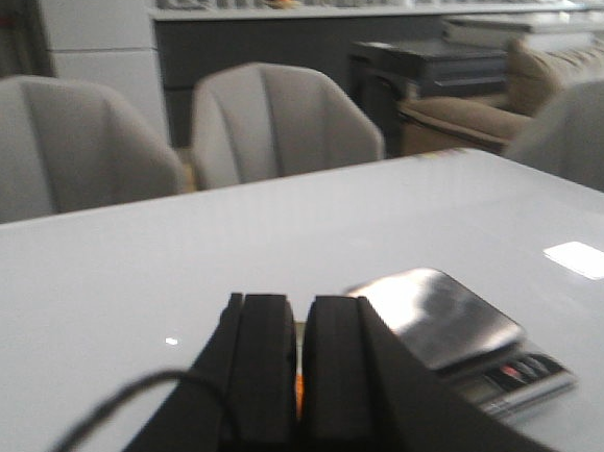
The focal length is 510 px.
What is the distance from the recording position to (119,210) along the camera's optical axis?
86.5cm

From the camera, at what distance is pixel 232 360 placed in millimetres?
88

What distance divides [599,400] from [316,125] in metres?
0.967

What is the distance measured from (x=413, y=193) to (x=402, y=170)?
0.418 feet

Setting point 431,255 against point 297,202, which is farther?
point 297,202

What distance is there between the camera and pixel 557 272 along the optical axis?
2.209 feet

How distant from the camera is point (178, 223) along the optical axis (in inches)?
32.16

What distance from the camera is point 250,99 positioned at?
4.176 feet

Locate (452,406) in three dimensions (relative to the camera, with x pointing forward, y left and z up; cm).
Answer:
(7.3, -2.1, -2.5)

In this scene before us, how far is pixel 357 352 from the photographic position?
0.305 ft

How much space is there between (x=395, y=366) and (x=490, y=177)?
0.999 metres

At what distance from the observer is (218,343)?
3.65 inches

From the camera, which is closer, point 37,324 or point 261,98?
point 37,324

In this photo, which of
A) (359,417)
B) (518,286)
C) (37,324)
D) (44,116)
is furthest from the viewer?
(44,116)

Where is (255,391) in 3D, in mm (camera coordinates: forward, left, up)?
(81, 7, -26)

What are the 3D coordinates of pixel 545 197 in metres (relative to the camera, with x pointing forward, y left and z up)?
(0.912, -0.430, 0.051)

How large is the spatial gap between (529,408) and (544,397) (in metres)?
0.021

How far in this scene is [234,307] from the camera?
0.343 ft

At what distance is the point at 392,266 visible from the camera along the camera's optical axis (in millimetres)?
689

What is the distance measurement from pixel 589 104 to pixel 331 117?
579mm

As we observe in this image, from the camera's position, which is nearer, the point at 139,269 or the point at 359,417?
the point at 359,417

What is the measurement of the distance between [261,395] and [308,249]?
2.143 ft

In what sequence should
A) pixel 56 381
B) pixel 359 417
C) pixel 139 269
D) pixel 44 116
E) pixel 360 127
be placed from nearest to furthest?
1. pixel 359 417
2. pixel 56 381
3. pixel 139 269
4. pixel 44 116
5. pixel 360 127
